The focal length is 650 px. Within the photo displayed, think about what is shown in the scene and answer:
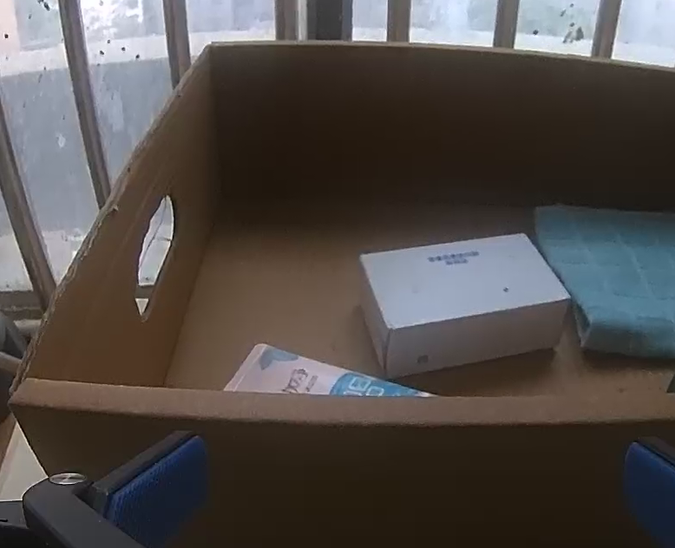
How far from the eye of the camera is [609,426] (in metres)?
0.166

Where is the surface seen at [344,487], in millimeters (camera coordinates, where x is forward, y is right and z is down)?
(187, 1, 63)

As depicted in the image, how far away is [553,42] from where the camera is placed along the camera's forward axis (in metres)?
0.688

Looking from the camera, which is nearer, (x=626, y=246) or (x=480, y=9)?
(x=626, y=246)

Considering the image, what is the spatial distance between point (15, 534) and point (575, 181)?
41.5 cm

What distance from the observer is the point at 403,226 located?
431 mm

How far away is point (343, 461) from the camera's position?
178mm

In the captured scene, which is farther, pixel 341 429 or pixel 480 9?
pixel 480 9

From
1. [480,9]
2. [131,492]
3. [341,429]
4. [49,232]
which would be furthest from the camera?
[49,232]

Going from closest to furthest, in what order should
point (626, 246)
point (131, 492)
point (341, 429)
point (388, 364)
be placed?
point (131, 492) → point (341, 429) → point (388, 364) → point (626, 246)

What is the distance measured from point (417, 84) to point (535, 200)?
12.1cm

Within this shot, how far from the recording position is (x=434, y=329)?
32.2cm

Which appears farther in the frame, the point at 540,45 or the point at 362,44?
the point at 540,45

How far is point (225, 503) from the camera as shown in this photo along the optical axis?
0.194 m

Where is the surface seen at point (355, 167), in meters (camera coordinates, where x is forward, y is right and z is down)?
(0.433, 0.011, -0.071)

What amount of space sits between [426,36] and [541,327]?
458mm

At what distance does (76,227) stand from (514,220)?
2.020 feet

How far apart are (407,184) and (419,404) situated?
0.942ft

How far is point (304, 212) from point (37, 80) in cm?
44.9

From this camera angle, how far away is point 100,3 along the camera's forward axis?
2.078 feet

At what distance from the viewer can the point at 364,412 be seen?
16.9 cm

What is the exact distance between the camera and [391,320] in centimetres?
32.2

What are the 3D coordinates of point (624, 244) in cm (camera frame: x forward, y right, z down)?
(40.0, 18.8, -2.1)
